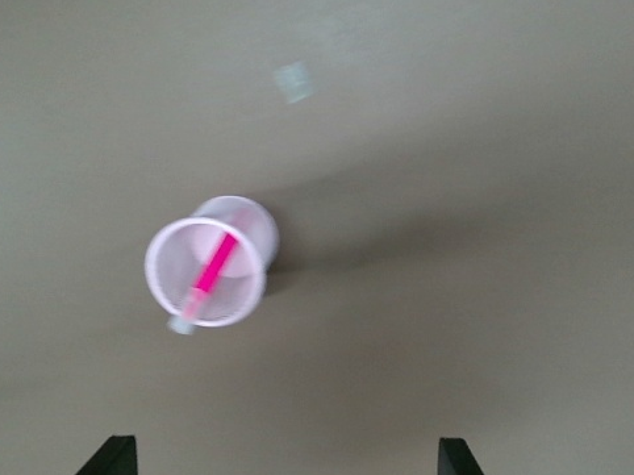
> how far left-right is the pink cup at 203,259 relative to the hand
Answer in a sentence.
Compared with the fingertips, the pink cup at 203,259 sits off to the side by 103 mm left.
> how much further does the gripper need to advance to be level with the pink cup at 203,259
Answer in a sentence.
Along the tool axis, the pink cup at 203,259 sits beyond the tool tip by 322 mm.
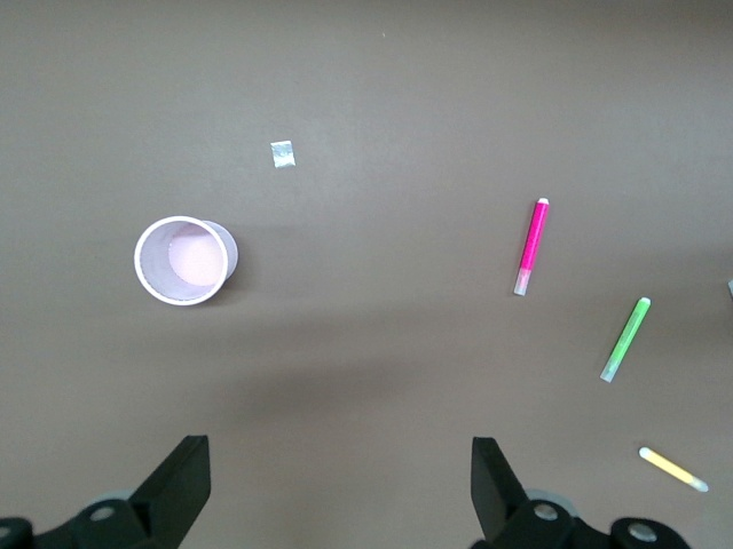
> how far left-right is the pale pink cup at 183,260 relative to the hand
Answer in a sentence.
Compared with the fingertips, the pale pink cup at 183,260 sits off to the side by 209 mm left.
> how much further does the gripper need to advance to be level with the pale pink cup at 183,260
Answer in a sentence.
Along the tool axis, the pale pink cup at 183,260 sits beyond the tool tip by 361 mm.
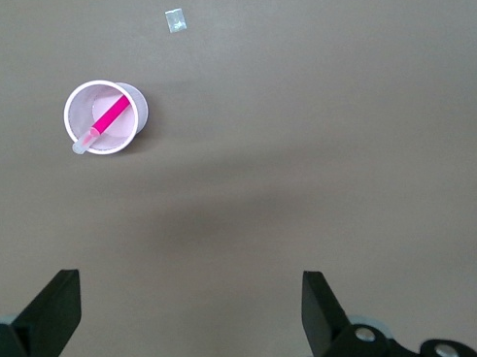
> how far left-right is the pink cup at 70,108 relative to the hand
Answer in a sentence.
Compared with the fingertips, the pink cup at 70,108 sits off to the side by 169 mm left.
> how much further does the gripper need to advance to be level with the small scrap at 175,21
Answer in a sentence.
Along the tool axis, the small scrap at 175,21 sits beyond the tool tip by 370 mm.
